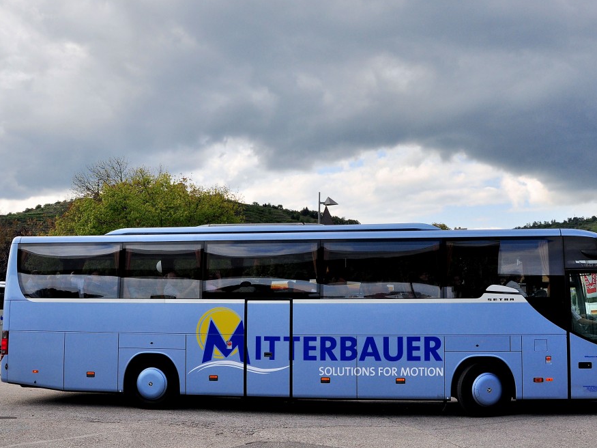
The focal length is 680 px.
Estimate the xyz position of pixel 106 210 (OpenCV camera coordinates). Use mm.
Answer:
(-14047, -1024, 50544)

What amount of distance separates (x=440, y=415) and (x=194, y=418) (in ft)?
13.6

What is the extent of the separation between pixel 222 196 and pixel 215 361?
48.7m

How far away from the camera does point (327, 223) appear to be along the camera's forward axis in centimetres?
2451

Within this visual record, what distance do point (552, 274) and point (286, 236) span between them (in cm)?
461

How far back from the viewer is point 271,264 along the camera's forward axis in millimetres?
11938

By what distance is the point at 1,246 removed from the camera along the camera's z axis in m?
61.0

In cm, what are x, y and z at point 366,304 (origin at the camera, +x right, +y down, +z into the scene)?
(115, 138, 1150)

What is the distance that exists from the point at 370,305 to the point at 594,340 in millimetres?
3788

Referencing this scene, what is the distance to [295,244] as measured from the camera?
11948 mm

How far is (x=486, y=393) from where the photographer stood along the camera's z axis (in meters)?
11.2

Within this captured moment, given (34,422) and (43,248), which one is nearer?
(34,422)

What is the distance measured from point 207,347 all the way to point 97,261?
2.61 meters

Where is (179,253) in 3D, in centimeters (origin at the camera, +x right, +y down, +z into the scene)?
(-213, 52, 1230)

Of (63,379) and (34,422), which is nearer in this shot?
(34,422)

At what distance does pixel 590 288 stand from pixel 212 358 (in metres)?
6.65

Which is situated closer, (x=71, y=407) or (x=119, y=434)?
(x=119, y=434)

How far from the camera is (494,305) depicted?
1121cm

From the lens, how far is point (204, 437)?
9.39 meters

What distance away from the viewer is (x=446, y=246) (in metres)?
11.5

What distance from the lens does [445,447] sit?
8542 mm
